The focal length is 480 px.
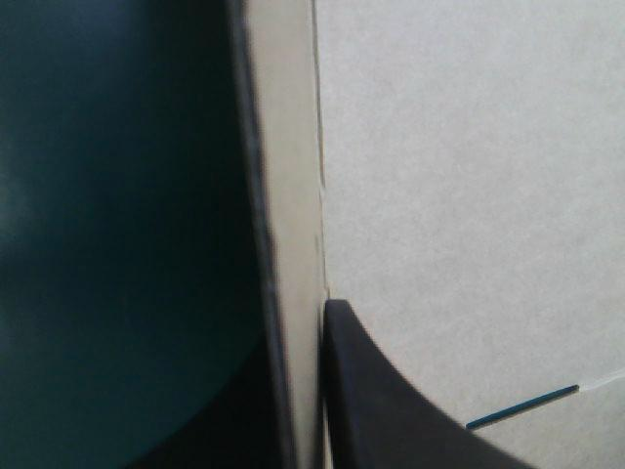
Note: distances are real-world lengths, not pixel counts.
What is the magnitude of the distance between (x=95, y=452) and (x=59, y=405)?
0.065ft

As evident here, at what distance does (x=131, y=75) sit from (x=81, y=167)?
2.6 centimetres

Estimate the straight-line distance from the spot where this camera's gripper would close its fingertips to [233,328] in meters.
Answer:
0.04

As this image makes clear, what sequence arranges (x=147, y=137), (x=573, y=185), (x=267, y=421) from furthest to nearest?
(x=573, y=185) → (x=147, y=137) → (x=267, y=421)

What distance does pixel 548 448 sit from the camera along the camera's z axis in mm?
223

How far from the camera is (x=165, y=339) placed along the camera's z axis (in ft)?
0.47

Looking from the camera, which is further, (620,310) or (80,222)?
(620,310)

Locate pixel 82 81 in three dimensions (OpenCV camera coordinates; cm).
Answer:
(-5.4, -3.1, 11.7)

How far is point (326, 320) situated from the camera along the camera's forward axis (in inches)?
4.09

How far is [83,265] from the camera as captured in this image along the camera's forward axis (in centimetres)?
12.9

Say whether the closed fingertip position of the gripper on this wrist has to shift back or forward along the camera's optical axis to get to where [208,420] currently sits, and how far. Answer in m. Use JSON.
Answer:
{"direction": "back", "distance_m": 0.050}

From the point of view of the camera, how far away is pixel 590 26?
0.17m

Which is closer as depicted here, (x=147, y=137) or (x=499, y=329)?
(x=147, y=137)

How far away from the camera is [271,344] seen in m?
0.09

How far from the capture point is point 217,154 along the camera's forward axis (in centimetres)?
13.3

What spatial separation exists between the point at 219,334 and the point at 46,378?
0.05 m

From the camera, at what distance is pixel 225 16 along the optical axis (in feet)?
0.41

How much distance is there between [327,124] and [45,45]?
74 mm

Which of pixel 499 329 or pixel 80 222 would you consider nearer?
pixel 80 222

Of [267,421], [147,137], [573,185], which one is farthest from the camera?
[573,185]

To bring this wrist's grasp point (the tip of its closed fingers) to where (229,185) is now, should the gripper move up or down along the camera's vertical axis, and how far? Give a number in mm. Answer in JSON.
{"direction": "up", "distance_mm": 39}

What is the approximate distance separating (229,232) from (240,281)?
16 mm

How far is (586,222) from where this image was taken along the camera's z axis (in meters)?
0.19

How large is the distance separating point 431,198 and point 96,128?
10.5 centimetres

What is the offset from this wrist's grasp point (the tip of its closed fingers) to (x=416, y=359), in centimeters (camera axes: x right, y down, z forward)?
(3.9, 2.4, 6.1)

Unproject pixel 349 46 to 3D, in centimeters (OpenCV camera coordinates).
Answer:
(1.2, -4.7, 13.9)

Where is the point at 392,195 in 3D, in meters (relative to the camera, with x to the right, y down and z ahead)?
(0.027, -0.005, 0.158)
